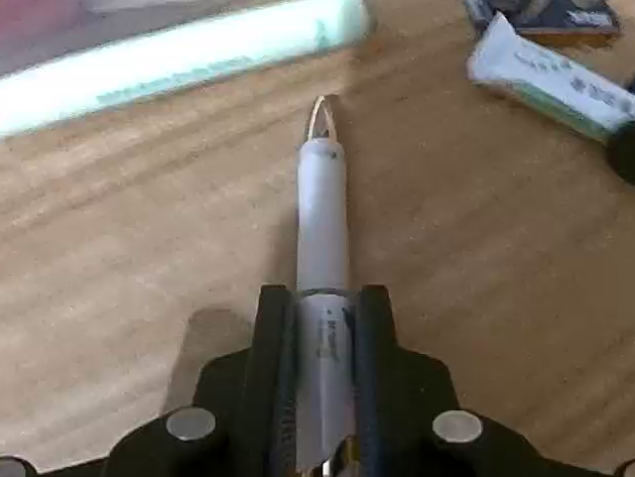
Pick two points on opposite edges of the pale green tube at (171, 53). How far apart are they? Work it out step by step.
Physical span ≈ 1.6 cm
Endpoints: (165, 29), (181, 89)
Span in pixels = √((181 - 165)² + (89 - 29)²) = 62 px
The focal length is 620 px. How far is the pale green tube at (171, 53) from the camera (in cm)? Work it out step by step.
Depth = focal length · physical span / span in pixels = 620 · 1.6 / 62 = 16.0 cm
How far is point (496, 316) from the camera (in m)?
0.134
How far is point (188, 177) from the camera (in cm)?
14.8
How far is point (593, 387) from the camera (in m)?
0.125
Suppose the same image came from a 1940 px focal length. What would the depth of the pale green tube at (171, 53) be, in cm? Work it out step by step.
Depth = focal length · physical span / span in pixels = 1940 · 1.6 / 62 = 50.1 cm
